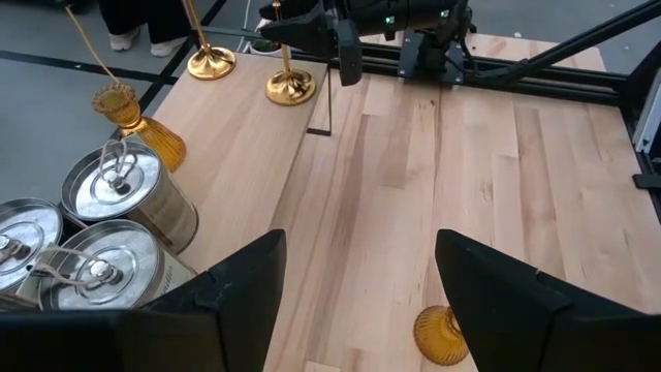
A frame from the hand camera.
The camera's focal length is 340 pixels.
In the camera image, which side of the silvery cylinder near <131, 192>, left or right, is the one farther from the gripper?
left

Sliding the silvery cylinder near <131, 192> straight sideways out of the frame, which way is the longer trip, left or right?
right

